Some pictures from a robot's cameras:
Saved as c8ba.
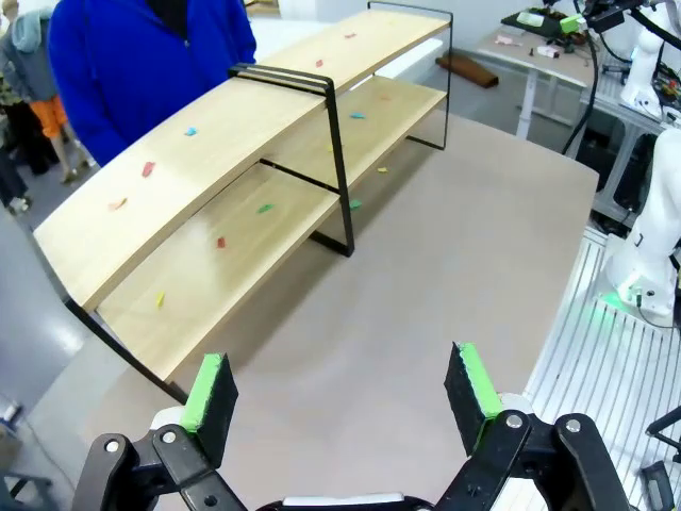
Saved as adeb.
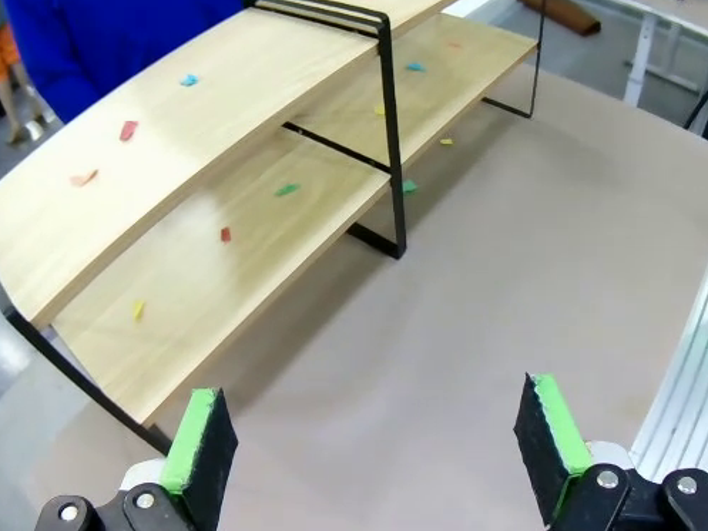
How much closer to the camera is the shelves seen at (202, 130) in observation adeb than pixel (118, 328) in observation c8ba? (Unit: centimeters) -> 9.4 centimeters
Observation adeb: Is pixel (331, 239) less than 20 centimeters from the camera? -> No
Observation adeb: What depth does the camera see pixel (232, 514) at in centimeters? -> ~53.7 centimeters
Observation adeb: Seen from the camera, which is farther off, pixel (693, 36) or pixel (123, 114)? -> Pixel (693, 36)
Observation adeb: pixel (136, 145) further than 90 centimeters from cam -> No
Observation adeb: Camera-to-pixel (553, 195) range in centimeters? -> ~77.7 centimeters
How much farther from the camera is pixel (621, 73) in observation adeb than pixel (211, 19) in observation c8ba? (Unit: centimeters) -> 167.7 centimeters
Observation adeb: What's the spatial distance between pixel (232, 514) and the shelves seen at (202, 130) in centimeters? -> ~41.8 centimeters
